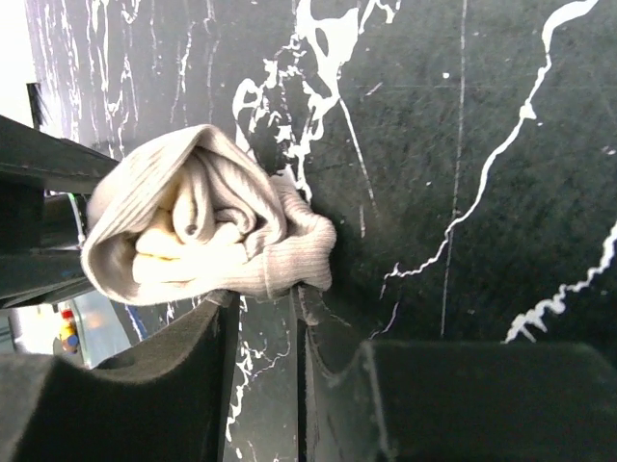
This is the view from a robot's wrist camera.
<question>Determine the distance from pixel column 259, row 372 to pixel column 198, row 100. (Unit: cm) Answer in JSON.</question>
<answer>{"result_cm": 13.6}</answer>
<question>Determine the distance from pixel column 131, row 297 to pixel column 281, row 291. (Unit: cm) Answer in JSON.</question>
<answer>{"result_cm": 4.8}</answer>
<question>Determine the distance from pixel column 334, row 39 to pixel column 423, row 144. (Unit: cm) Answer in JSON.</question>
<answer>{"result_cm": 4.3}</answer>
